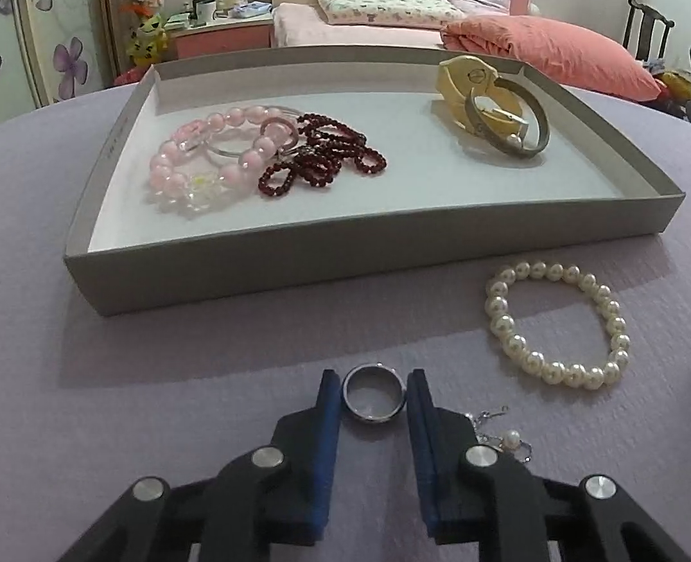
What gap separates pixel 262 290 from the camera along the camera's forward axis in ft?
0.497

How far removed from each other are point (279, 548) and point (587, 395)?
4.93 inches

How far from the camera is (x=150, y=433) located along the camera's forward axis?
11.4cm

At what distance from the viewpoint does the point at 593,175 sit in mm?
235

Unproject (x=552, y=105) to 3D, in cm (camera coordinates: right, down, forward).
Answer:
(17.5, -15.3, 28.1)

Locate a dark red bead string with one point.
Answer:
(311, 164)

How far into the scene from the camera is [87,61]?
1.319 meters

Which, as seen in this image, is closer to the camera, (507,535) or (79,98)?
(507,535)

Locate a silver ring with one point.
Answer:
(374, 414)

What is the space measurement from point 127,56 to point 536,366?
224.5 cm

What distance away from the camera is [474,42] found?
3.786 ft

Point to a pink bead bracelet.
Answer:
(170, 169)

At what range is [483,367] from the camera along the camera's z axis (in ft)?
0.453

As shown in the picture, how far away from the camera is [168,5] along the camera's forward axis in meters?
1.499

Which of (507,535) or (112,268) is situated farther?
(112,268)

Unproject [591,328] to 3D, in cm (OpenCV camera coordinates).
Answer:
(10.9, 2.1, 15.0)

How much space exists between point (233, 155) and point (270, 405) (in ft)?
0.474

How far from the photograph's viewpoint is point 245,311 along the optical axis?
0.485 ft

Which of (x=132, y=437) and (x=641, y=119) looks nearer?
(x=132, y=437)

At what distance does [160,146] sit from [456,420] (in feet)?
0.754

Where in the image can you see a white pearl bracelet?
(504,327)

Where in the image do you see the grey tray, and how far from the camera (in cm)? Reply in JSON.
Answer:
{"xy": [376, 252], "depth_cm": 14.9}

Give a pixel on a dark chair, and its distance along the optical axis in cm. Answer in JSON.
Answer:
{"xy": [648, 25], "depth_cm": 152.6}
